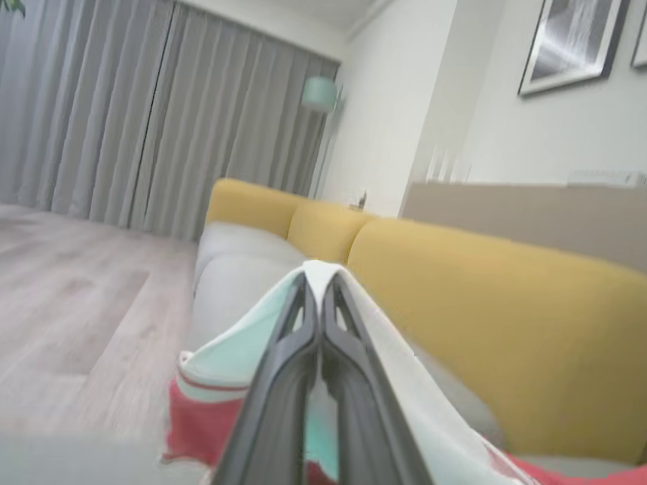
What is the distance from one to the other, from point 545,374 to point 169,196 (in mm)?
3280

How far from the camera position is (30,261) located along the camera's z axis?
176.8 cm

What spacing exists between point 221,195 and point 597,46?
2.241m

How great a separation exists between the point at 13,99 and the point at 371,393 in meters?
3.885

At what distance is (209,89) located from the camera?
3299mm

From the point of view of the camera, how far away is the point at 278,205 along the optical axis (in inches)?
108.29

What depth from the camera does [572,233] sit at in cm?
103.5

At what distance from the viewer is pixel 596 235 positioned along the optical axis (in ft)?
3.181

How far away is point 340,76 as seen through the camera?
356.3 centimetres

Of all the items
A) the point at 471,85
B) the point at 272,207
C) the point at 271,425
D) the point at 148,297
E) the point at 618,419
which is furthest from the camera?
the point at 272,207

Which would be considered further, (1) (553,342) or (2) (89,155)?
(2) (89,155)

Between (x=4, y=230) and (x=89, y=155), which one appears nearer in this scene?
(x=4, y=230)

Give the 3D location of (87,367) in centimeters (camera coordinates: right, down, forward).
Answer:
(-70.2, 37.2, 105.6)

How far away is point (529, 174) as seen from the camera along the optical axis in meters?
1.564

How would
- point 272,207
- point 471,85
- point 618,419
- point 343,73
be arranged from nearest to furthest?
point 618,419 → point 471,85 → point 272,207 → point 343,73

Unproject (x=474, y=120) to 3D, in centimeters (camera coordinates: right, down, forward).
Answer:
(79.7, -64.3, 197.6)

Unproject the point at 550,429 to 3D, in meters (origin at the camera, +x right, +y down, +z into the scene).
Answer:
(0.424, 0.350, 0.665)

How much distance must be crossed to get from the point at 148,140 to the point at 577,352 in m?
3.410

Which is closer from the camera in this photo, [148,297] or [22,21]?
[148,297]

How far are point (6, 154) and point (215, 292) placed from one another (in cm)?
301.5

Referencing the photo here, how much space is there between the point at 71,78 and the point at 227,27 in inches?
53.69

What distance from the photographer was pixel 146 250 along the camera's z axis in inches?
103.92

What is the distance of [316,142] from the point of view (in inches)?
145.34
